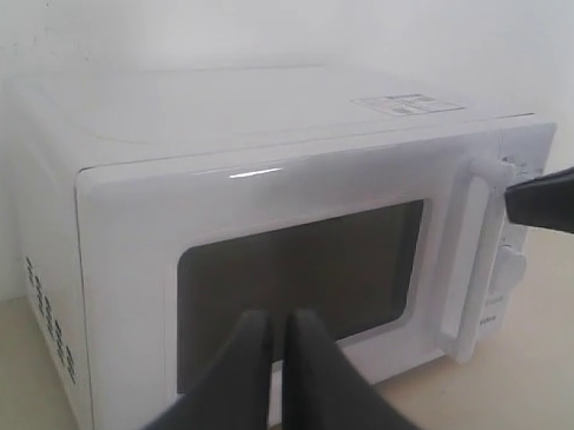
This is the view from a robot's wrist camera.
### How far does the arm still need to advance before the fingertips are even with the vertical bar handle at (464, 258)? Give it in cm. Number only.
36.6

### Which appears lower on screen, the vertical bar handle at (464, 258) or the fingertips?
The fingertips

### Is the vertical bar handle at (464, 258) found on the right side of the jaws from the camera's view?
Yep

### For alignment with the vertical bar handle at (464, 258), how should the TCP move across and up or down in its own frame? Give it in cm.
right: 15.5, down: 14.0

